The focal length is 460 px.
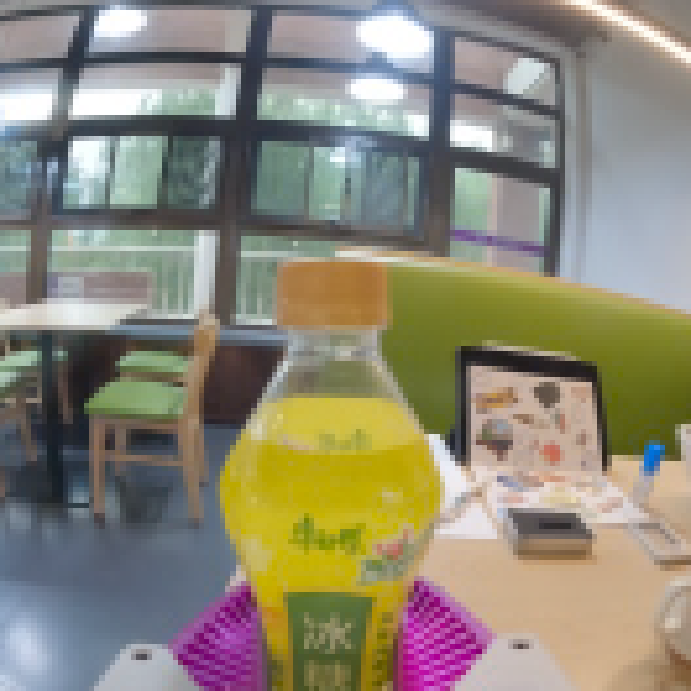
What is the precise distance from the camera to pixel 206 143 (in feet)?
9.26

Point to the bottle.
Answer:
(327,541)

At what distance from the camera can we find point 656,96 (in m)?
1.81

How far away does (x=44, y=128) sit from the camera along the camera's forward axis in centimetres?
239.7

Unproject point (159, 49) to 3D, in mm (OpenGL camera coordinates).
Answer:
(-1309, 2220, -2595)

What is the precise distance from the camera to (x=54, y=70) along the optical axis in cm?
232.6

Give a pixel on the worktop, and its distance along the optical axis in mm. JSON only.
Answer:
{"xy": [609, 656], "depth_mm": 229}

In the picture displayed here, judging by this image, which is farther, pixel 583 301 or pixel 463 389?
pixel 583 301

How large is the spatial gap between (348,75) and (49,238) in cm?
238.3

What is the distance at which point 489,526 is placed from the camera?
1.401 ft

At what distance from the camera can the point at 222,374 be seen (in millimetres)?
2782

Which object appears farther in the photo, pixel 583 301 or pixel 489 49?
pixel 489 49

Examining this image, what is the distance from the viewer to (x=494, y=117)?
306.4 cm

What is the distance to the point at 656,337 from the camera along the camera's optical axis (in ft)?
3.92

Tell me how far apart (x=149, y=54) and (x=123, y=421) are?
104.84 inches

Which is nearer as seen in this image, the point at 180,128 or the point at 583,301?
the point at 583,301

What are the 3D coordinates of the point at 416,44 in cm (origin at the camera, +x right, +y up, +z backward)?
(54.6, 232.6, -289.4)

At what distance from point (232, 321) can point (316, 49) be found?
2.12m

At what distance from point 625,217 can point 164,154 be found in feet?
9.77
